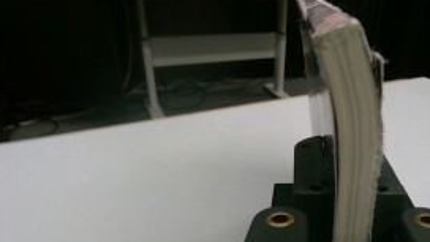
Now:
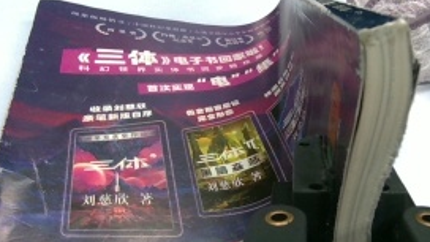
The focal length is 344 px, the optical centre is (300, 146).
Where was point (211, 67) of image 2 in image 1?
hidden
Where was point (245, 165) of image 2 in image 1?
out of view
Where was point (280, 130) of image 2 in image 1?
out of view
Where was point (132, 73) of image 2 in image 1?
hidden
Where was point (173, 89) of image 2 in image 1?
hidden
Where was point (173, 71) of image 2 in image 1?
hidden
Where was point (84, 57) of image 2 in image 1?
hidden
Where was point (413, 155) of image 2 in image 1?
out of view
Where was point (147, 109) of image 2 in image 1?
out of view
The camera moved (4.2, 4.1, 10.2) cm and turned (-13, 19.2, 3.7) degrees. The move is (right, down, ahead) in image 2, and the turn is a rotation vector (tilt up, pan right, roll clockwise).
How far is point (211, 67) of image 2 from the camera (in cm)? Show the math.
Same point in image 1: hidden, so can't triangulate
Estimated depth ≈ 22.7 cm
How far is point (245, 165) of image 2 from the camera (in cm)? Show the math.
Same point in image 1: out of view, so can't triangulate
Estimated depth ≈ 16.9 cm
